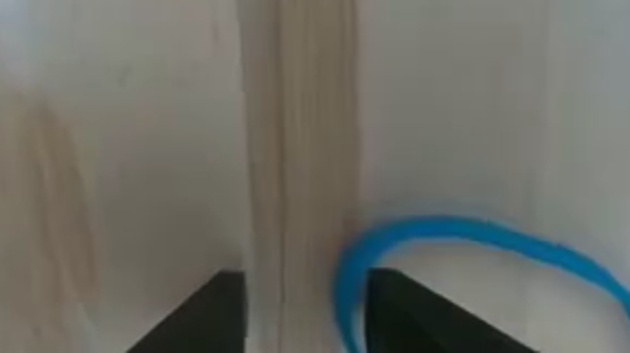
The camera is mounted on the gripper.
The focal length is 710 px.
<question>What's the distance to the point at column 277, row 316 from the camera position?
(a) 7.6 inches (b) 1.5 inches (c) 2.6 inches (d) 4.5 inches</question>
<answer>d</answer>
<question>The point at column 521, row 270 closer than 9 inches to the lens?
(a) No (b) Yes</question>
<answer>b</answer>
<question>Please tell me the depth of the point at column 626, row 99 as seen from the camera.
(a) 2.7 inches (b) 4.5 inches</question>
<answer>b</answer>
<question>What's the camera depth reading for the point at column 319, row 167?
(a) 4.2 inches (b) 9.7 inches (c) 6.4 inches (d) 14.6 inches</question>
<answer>a</answer>
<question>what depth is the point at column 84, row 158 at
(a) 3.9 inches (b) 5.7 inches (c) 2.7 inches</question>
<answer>a</answer>
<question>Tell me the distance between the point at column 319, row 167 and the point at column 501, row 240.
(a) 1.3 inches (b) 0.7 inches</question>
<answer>a</answer>
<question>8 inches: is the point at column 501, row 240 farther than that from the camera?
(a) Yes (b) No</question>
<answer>b</answer>
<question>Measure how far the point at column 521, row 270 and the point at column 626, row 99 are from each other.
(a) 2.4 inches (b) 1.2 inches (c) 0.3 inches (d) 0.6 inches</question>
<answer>b</answer>
